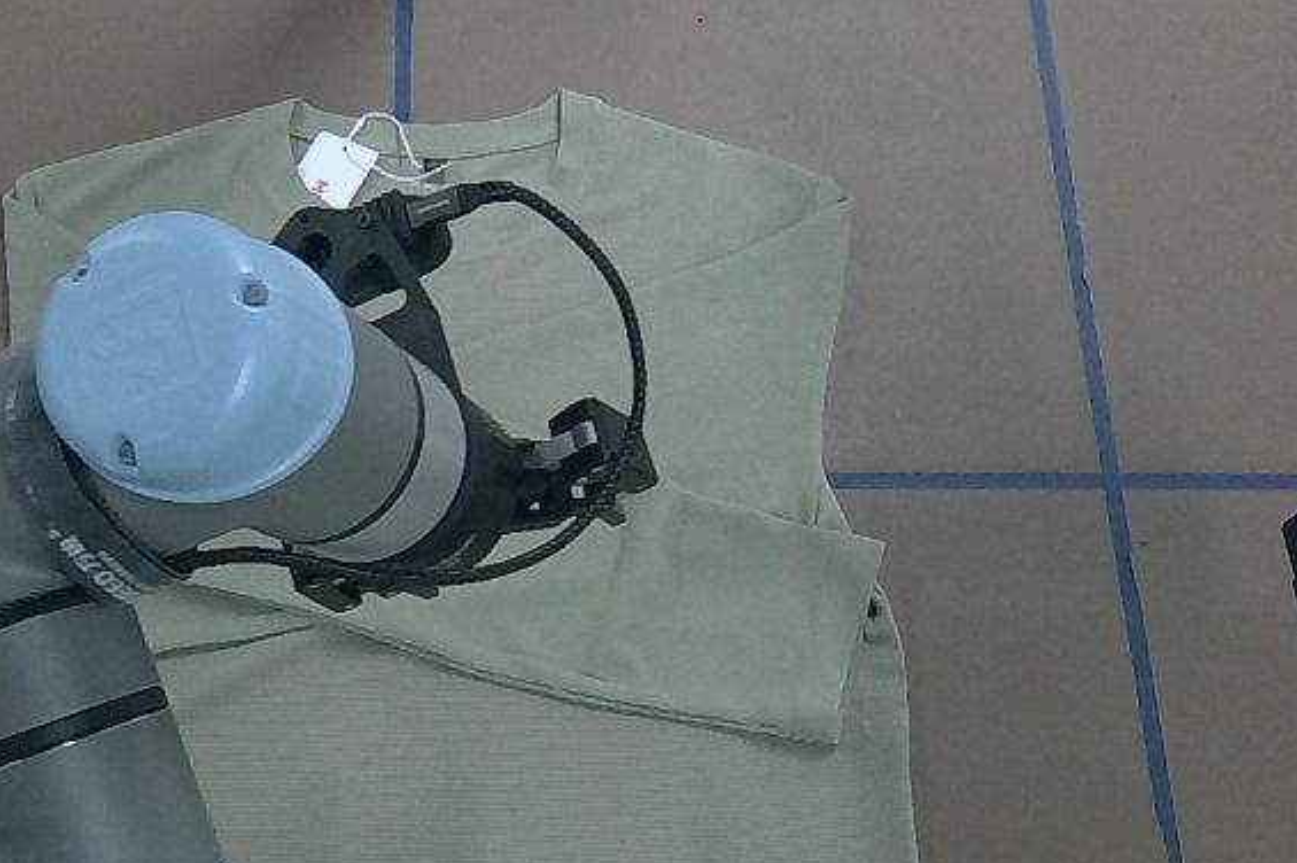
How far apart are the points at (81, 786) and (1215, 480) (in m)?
0.70
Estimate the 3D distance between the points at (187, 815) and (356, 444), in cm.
12.7
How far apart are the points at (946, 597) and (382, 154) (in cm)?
42.5
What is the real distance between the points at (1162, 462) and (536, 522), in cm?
45.5
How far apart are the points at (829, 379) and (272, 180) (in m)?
0.35
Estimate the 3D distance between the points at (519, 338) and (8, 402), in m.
0.51
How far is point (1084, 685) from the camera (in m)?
0.86
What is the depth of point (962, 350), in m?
0.93
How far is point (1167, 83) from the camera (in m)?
1.00
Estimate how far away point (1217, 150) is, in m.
0.98
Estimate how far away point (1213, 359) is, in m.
0.93
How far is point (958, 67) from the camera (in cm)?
100.8
